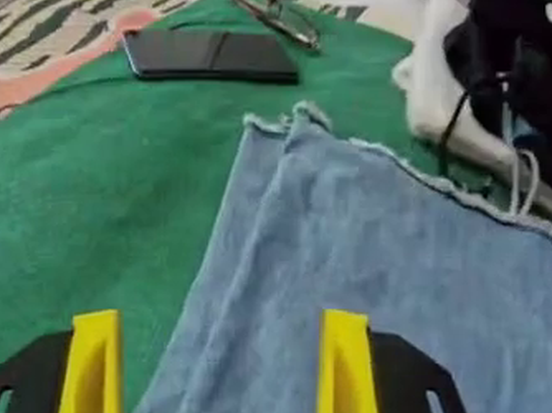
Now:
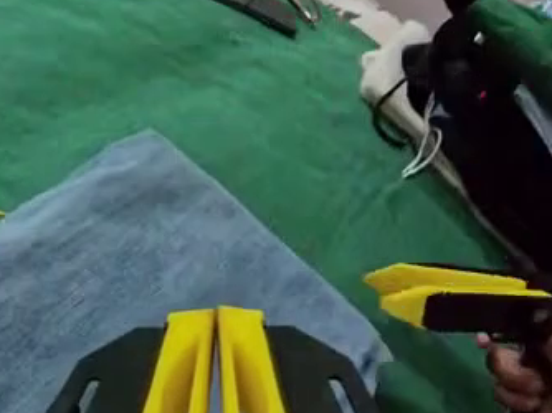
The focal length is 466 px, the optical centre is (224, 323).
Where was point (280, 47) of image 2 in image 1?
[283, 108]
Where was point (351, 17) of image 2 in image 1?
[356, 13]
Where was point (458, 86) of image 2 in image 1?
[546, 90]
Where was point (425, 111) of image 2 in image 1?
[504, 131]
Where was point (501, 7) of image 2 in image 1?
out of view
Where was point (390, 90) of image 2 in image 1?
[452, 116]
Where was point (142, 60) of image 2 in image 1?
[88, 261]
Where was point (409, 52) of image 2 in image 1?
[451, 44]
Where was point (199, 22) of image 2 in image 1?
[159, 135]
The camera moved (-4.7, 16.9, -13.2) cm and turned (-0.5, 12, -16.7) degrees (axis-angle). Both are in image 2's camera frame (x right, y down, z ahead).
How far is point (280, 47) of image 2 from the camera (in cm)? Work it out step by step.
Same point in image 1: (283, 108)
Lens distortion: too large to triangulate
Depth by eye ≈ 51.9 cm
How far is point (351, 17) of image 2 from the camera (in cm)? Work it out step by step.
Same point in image 1: (356, 13)
Lens distortion: too large to triangulate
Depth by eye ≈ 70.9 cm
